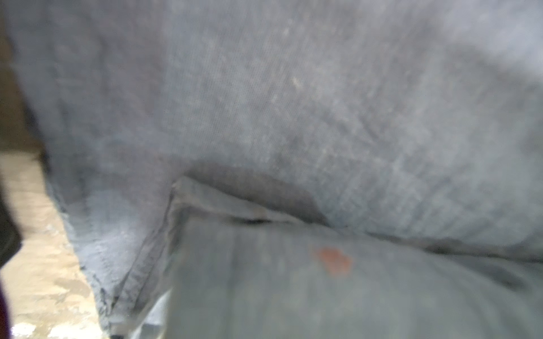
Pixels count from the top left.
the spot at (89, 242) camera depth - 8 cm
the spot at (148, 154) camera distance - 7 cm
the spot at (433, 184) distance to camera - 7 cm
